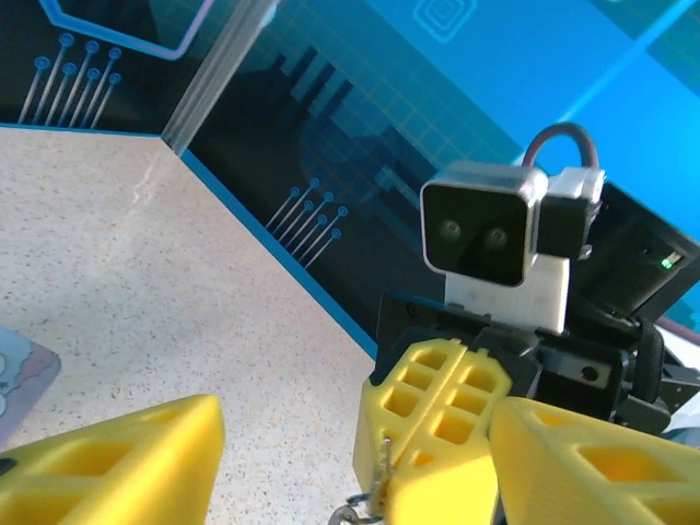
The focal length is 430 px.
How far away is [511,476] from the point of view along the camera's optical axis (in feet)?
0.268

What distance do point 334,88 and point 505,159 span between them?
30.8 centimetres

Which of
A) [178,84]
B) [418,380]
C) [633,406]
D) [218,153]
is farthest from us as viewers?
[218,153]

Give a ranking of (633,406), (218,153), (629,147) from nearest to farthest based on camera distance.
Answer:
1. (633,406)
2. (629,147)
3. (218,153)

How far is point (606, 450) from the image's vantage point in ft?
0.228

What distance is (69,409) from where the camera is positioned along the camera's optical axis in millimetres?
359

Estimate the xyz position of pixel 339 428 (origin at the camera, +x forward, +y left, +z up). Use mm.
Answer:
(560, 14, -219)

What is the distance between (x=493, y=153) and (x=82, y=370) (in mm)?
606

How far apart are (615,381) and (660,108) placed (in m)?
0.583

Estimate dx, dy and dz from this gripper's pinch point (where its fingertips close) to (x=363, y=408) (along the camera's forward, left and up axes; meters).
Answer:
(0.049, -0.003, -0.015)

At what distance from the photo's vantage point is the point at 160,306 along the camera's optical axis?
0.505 metres

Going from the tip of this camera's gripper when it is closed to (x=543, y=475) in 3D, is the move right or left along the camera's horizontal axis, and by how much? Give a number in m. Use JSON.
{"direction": "right", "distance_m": 0.030}

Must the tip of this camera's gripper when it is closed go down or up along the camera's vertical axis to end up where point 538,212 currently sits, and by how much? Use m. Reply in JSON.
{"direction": "up", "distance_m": 0.052}

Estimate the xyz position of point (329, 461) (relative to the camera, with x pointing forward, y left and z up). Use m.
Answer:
(0.507, 0.024, -0.238)

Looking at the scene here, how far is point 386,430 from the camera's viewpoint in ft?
0.430

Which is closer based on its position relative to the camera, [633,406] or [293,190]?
[633,406]

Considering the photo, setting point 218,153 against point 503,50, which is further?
point 218,153

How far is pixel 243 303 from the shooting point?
611 mm

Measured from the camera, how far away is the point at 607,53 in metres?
0.582

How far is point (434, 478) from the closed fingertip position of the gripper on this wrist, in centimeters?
4.2

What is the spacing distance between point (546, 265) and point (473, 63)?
57.7 centimetres

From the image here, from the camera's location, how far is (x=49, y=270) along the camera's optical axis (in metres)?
0.438

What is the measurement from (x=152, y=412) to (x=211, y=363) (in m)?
0.443

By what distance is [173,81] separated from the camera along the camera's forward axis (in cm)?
73.9

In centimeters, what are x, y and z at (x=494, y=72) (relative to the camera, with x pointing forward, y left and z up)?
(63.5, -21.8, 28.4)

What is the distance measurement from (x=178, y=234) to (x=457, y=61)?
1.626ft

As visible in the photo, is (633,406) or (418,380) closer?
(418,380)
